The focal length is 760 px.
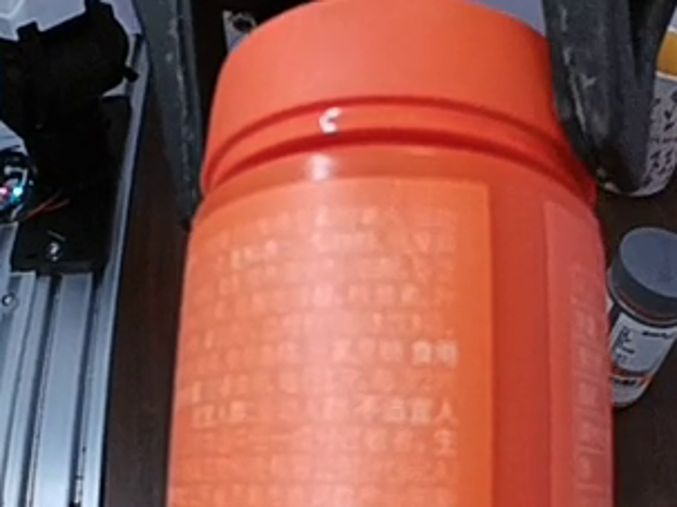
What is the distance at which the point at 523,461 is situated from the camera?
6.6 centimetres

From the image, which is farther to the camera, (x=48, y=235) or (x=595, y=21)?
(x=48, y=235)

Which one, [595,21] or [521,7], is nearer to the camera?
[595,21]

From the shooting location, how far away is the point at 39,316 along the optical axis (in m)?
0.471

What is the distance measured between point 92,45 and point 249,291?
0.442 metres

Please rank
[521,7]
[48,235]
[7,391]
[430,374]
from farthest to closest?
[521,7] → [48,235] → [7,391] → [430,374]

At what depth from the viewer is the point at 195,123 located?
0.360 ft

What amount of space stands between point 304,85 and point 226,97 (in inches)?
0.58

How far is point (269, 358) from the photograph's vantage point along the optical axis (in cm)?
7.1

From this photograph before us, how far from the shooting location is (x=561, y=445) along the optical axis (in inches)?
2.71

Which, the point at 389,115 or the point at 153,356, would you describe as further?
the point at 153,356

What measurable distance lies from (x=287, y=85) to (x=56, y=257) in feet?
1.479

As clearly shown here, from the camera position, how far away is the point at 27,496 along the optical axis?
0.382 metres

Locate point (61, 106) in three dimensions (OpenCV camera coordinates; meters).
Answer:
(-0.179, -0.099, 0.466)

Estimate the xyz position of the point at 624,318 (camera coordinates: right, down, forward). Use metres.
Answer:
(0.152, 0.032, 0.383)

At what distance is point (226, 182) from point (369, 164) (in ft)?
0.061

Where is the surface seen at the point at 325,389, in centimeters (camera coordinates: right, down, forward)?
(-0.1, 1.2, 6.7)

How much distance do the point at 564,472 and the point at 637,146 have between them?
1.63 inches

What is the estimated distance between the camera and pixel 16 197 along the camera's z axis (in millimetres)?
550

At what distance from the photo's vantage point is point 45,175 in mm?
523

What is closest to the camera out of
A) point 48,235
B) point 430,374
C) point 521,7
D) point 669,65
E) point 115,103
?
point 430,374

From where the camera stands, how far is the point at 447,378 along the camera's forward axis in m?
0.067

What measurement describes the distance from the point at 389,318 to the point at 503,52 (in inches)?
1.38
